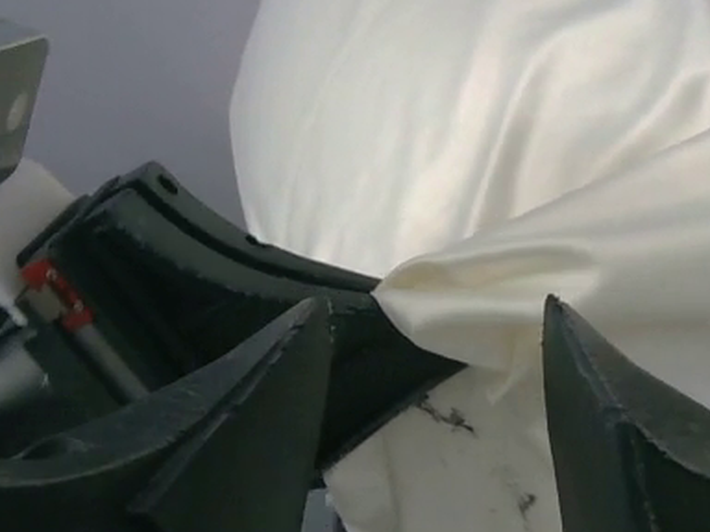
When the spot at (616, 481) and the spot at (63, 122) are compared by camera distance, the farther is the spot at (63, 122).
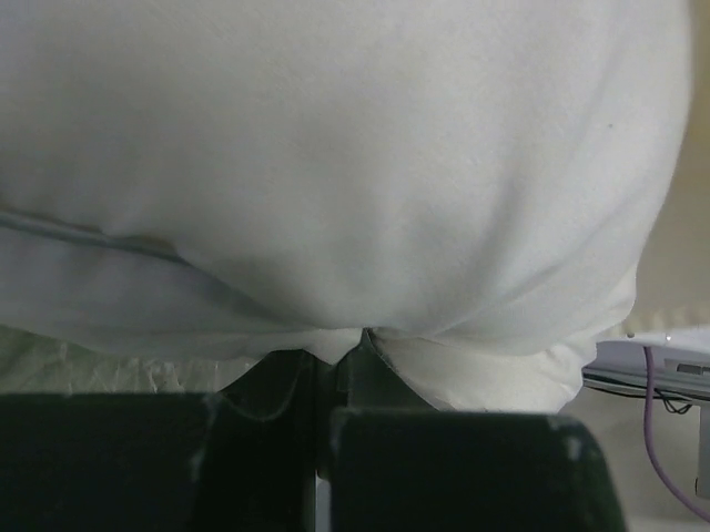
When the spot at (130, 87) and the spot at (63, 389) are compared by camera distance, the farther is the spot at (63, 389).
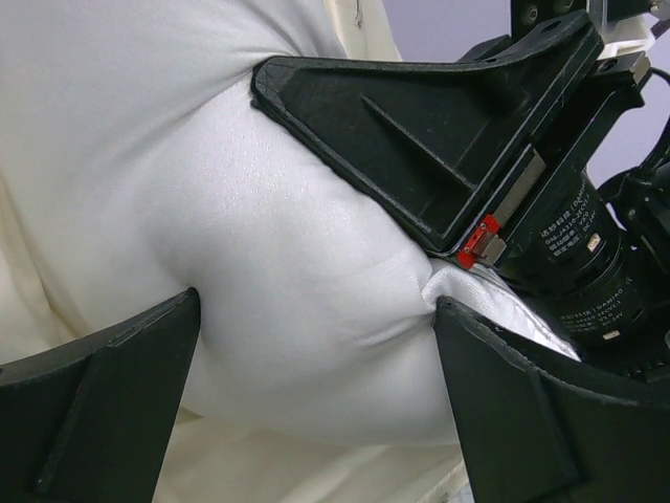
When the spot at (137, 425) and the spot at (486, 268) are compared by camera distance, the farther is the spot at (486, 268).
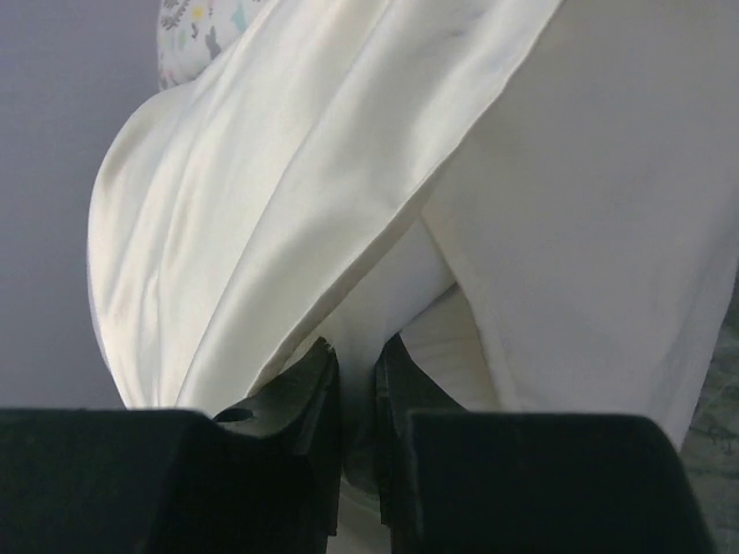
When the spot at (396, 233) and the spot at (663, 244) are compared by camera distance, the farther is the spot at (663, 244).
